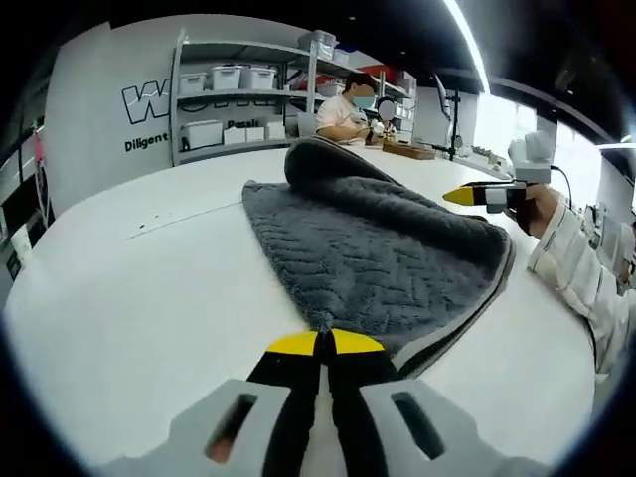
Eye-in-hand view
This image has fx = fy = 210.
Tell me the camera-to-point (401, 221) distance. About 0.8 feet
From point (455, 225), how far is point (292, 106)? About 10.1 feet
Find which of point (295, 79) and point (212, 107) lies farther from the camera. Point (295, 79)
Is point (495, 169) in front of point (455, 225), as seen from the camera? Nope
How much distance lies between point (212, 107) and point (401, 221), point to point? About 8.6 feet
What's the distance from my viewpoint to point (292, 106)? About 8.4 feet
